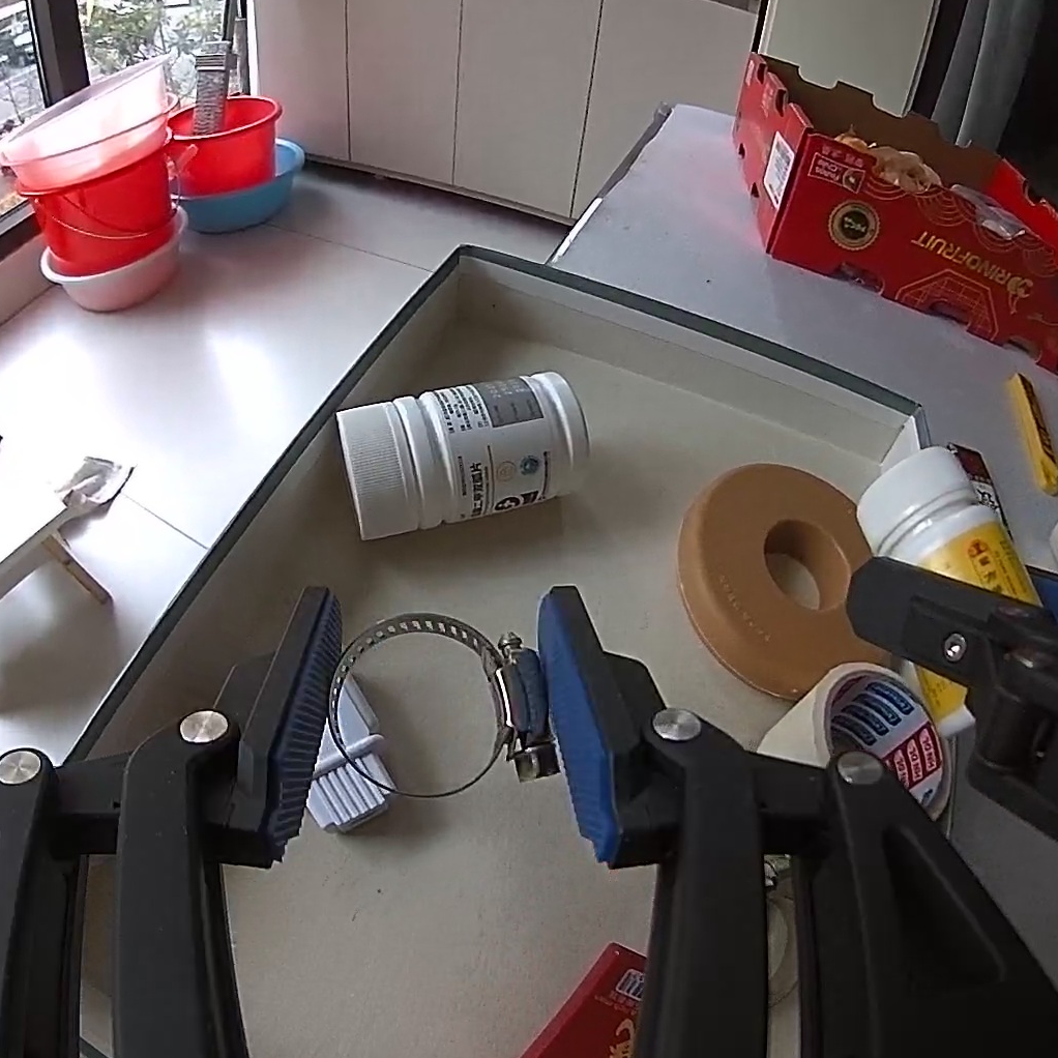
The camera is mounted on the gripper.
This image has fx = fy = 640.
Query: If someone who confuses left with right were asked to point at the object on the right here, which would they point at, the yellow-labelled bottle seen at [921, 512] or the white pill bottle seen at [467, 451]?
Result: the white pill bottle
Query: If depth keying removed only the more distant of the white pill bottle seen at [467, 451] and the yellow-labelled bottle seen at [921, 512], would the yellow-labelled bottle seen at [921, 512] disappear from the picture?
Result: no
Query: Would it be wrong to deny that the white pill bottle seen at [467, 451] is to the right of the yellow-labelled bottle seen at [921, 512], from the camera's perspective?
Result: no
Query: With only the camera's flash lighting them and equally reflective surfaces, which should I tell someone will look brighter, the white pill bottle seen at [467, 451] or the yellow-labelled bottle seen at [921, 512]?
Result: the yellow-labelled bottle
